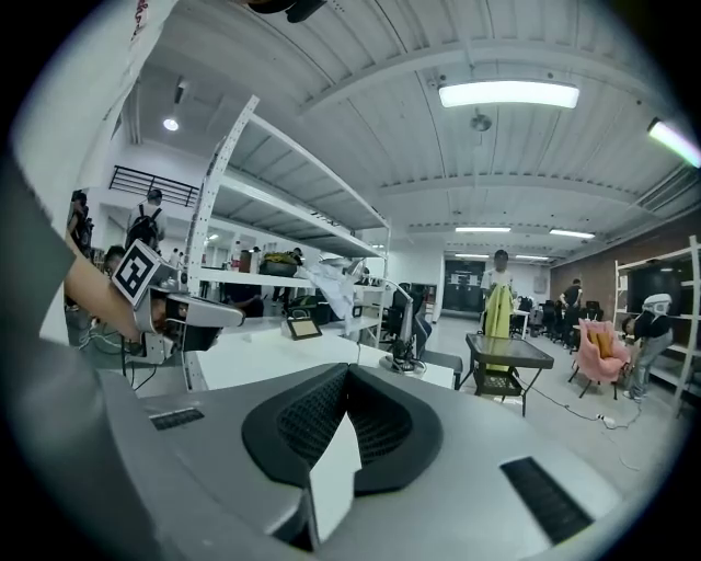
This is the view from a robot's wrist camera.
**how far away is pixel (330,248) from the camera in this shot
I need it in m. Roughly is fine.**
1.9

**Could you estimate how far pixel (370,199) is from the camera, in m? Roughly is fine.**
3.0

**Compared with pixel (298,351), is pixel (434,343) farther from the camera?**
yes

